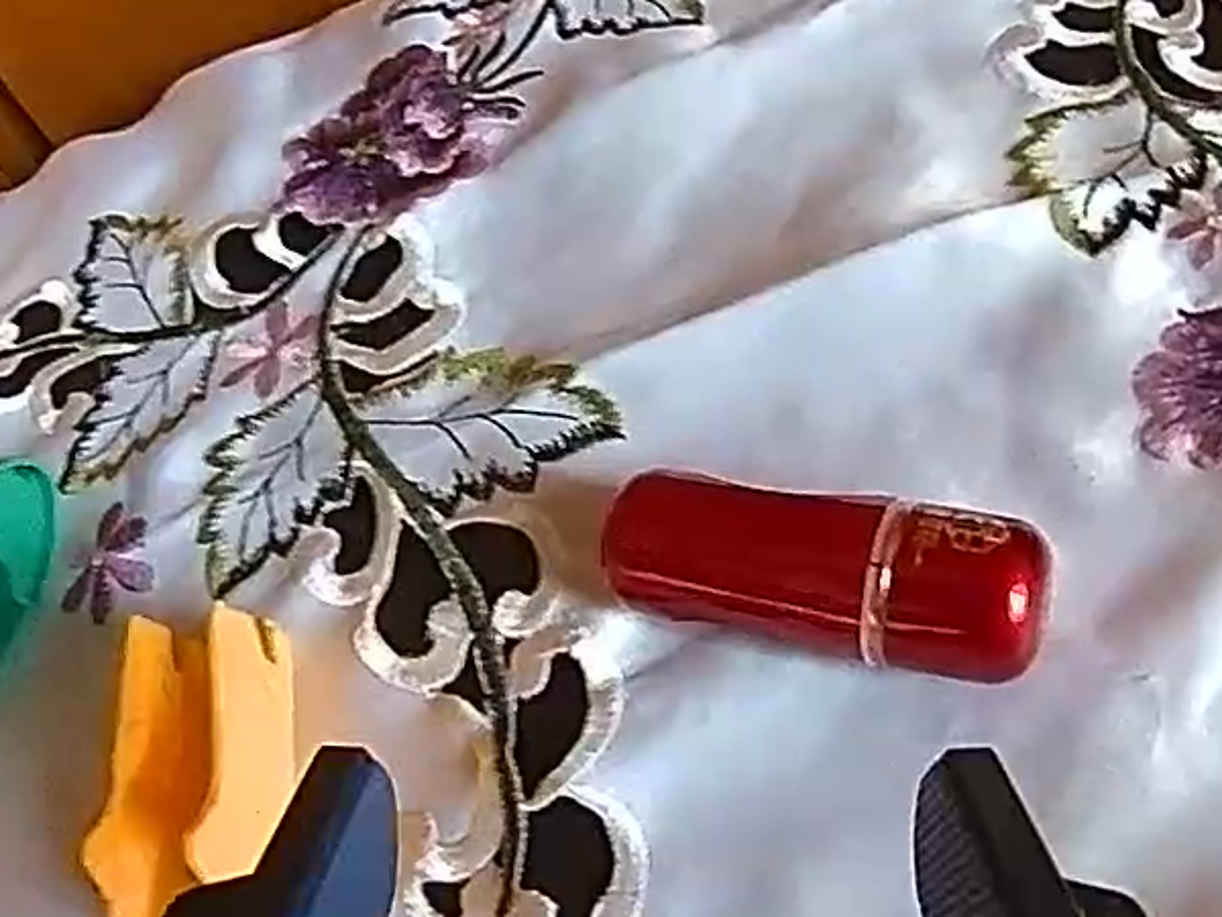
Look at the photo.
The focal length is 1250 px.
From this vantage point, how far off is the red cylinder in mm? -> 182 millimetres
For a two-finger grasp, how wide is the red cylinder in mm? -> 24 millimetres
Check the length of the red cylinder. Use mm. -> 73 millimetres
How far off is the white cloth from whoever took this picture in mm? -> 267 millimetres
